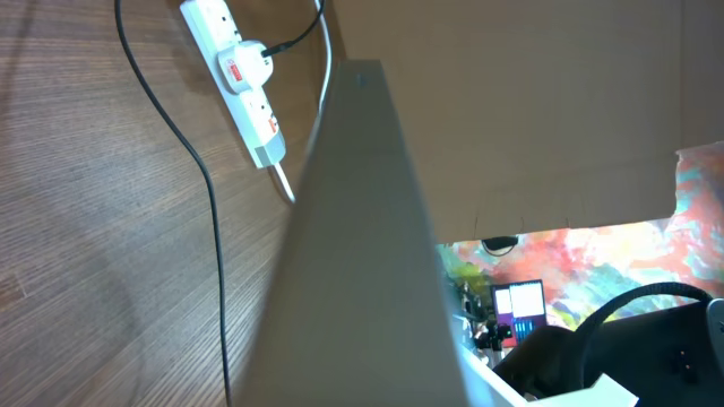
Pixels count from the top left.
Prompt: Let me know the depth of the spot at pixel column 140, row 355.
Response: 29.6 cm

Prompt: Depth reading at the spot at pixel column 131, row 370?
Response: 28.8 cm

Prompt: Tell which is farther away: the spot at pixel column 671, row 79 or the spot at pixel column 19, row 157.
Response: The spot at pixel column 671, row 79

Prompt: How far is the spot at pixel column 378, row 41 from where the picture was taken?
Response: 79.9 cm

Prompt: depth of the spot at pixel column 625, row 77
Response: 71.6 cm

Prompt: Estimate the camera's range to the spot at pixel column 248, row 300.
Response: 42.6 cm

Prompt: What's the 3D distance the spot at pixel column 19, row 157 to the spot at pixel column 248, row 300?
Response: 25.3 cm

